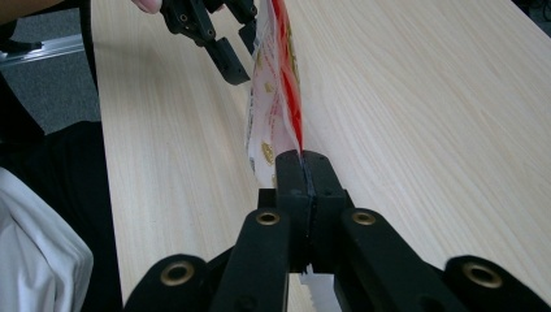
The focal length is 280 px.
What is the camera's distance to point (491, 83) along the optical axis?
1.164 ft

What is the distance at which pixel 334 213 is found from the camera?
3.13 inches

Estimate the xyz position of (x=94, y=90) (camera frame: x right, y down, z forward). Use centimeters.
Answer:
(-68.0, -24.6, 105.6)

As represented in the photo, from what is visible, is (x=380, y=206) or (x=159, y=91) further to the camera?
(x=159, y=91)

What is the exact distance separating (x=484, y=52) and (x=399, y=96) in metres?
0.15

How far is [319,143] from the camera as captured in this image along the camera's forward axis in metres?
0.31

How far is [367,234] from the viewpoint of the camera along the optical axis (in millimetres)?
66

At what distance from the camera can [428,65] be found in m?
0.36

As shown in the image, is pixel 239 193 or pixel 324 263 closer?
pixel 324 263

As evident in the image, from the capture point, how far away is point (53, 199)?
337 mm

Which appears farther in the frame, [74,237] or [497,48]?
[497,48]

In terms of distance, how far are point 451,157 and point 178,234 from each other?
0.30 m

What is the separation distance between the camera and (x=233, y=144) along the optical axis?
0.31 metres

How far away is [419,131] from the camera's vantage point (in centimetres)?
32.3

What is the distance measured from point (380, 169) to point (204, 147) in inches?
7.51

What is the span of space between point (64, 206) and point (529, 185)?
528 mm

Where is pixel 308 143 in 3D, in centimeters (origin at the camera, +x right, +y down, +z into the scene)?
(3.7, -1.3, 31.4)

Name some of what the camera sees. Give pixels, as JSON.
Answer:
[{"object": "pouch", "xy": [276, 98]}]
